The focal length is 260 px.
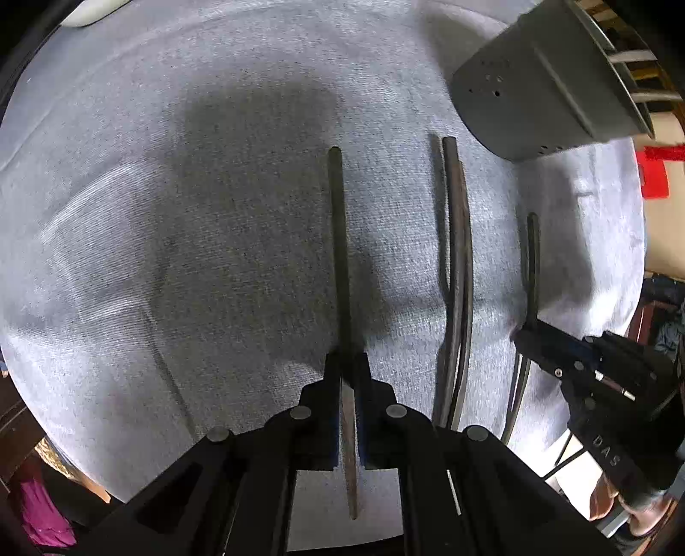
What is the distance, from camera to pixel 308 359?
0.099 m

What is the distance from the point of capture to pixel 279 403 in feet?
0.331

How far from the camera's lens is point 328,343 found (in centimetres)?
10.0

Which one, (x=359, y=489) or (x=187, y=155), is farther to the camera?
(x=359, y=489)

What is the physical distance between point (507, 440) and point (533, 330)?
7.8 cm

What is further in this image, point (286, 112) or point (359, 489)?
point (359, 489)

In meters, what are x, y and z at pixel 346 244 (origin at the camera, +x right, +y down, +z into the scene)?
(0.002, -0.018, 0.094)

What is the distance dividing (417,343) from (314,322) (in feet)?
0.145

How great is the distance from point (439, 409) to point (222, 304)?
11.1 cm

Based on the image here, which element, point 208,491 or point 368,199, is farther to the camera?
point 368,199

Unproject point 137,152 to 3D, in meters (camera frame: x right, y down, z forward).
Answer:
(-0.084, -0.058, 0.072)

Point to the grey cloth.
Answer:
(171, 214)

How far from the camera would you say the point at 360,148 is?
0.290 ft

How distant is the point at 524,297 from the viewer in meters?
0.115

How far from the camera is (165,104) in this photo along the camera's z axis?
0.229ft

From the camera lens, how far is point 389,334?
104mm

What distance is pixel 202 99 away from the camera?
0.240 ft

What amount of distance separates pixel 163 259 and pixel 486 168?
143mm
